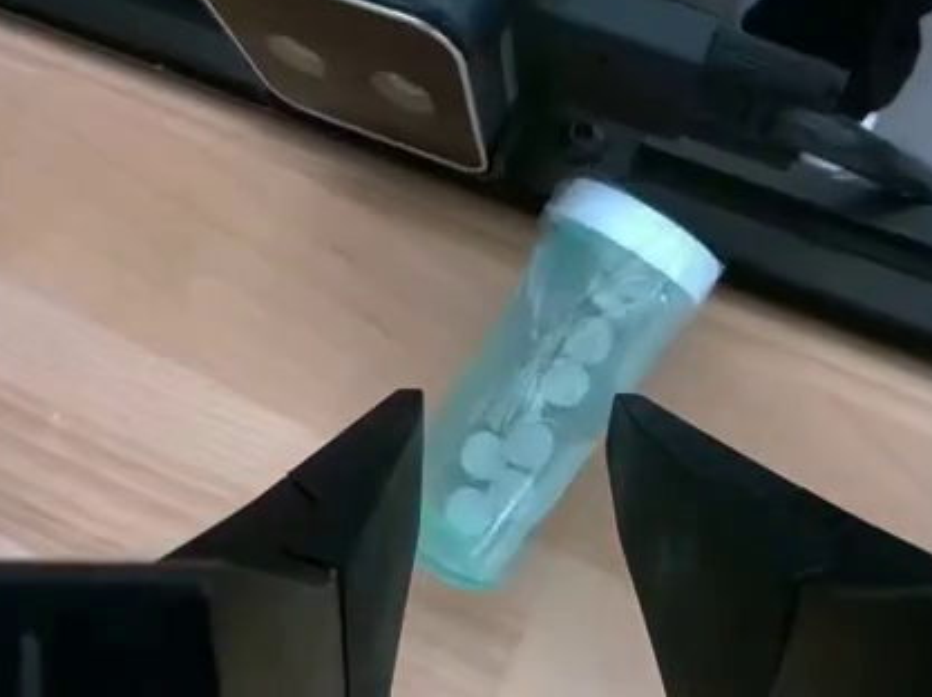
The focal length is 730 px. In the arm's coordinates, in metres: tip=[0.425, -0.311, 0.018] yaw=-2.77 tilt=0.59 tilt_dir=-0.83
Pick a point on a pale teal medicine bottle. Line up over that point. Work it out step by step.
Pale teal medicine bottle: pixel (559, 385)
Going straight down, the gripper lands at: (520, 428)
Offset right in the picture ≈ 0.006 m
Offset up in the picture ≈ 0.006 m
Picture right, in the arm's axes = (cos(yaw), sin(yaw)) = (cos(-2.77), sin(-2.77)) = (-0.932, -0.363)
Picture up, in the arm's axes = (-sin(yaw), cos(yaw)) = (0.363, -0.932)
Move = offset right × picture right + offset up × picture up = 0.006 × (-0.932, -0.363) + 0.006 × (0.363, -0.932) = (-0.003, -0.008) m
Target = tip + move = (0.425, -0.311) + (-0.003, -0.008) = (0.422, -0.319) m
Length of the move = √((-0.003)² + (-0.008)²) = 0.009 m
Lined up before the move (within 0.02 m)? 0.009 < 0.02, so yes
